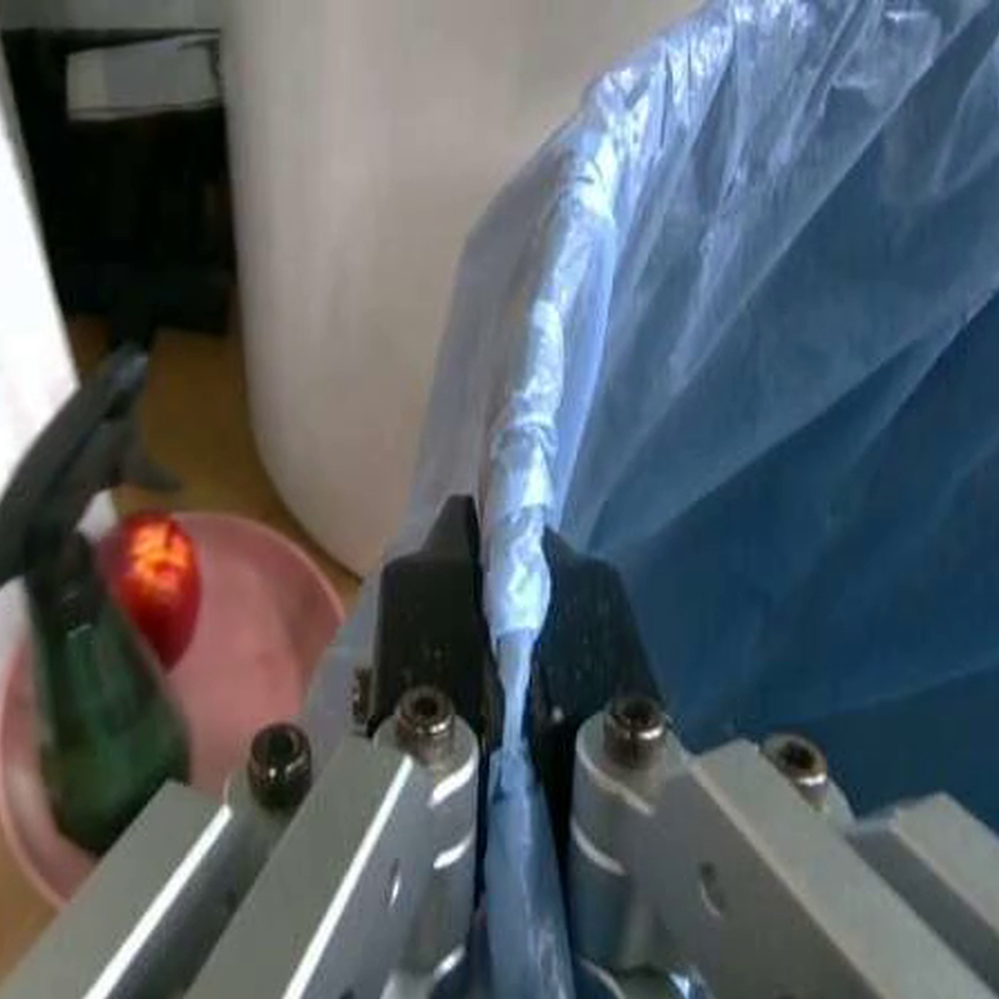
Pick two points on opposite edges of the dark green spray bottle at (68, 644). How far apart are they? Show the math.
Actual size ≈ 19.1 cm
Opposite edges: (59, 412), (77, 841)
Apparent size = √((77 − 59)² + (841 − 412)²) = 429 px
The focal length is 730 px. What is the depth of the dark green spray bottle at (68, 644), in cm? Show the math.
Distance = focal length × actual size / apparent size = 730 × 19.1 / 429 = 32.5 cm
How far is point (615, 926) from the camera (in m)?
0.09
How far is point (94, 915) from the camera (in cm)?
7.0
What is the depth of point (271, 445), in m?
0.53
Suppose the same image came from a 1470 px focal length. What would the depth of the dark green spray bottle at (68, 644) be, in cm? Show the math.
Distance = focal length × actual size / apparent size = 1470 × 19.1 / 429 = 65.4 cm
